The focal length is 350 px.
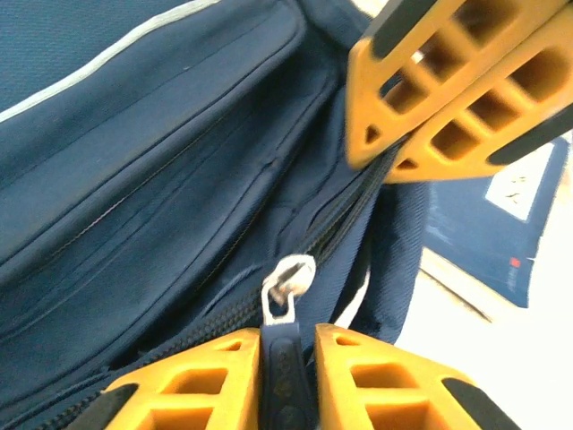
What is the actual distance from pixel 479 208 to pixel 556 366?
0.111 meters

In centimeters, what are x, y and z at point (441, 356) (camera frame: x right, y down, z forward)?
(9.4, 8.4, 20.4)

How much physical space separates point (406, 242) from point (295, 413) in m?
0.065

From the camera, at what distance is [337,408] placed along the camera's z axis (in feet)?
0.184

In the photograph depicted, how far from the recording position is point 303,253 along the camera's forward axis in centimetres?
9.0

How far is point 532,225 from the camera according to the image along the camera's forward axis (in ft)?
0.816

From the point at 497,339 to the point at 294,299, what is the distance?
0.648ft

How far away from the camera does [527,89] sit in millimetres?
89

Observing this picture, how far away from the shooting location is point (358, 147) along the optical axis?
0.107 meters

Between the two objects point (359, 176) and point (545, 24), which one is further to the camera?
point (359, 176)

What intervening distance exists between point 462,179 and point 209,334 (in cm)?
24.0

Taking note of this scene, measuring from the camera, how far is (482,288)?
21.3 cm

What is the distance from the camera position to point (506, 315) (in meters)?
0.231

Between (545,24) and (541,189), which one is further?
(541,189)

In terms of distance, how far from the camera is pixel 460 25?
0.274ft

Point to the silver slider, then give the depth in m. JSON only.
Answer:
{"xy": [288, 285], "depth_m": 0.086}

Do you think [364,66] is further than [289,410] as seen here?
Yes

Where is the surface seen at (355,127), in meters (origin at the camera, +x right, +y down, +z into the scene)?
(0.022, -0.025, 0.103)
